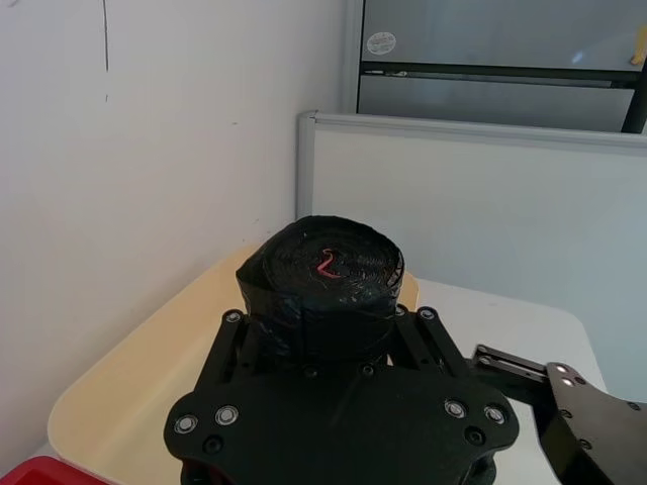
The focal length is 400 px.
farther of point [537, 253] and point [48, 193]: Point [537, 253].
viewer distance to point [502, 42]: 95 cm.
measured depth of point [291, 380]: 14 cm.
